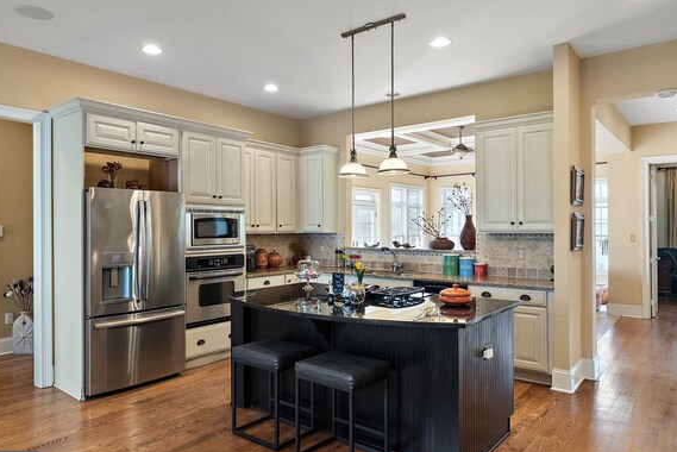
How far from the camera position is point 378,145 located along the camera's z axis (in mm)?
8458

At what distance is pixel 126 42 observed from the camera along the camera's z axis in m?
3.78

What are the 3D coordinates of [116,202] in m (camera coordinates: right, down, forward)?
(-1.85, -0.19, 3.92)

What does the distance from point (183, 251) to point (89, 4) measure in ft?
7.06

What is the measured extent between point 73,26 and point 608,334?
6.59 m

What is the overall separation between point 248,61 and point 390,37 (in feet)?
4.36

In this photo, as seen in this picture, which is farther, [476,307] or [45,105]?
[45,105]

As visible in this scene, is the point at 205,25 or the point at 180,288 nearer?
the point at 205,25

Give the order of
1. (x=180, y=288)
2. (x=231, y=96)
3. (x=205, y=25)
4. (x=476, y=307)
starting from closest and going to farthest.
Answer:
(x=476, y=307) < (x=205, y=25) < (x=180, y=288) < (x=231, y=96)

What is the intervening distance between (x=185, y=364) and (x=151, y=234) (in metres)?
1.28

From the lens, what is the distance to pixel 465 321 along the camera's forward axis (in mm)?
2503

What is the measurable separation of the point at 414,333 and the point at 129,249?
2.57 meters

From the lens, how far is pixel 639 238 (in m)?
7.07

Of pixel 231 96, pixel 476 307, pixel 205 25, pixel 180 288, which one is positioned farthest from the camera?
pixel 231 96

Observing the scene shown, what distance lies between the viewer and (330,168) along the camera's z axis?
6.03 m

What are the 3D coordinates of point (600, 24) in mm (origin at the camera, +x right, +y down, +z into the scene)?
(1939, -1494, 3500)

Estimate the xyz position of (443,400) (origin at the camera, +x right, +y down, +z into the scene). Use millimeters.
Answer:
(580, 965, 2621)

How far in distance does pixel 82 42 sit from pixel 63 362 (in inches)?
104

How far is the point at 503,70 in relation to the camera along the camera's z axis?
4508 mm

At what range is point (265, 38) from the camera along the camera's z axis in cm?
375

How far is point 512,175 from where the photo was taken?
14.7ft

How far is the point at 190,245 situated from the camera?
451 centimetres

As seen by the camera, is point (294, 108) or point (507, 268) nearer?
point (507, 268)
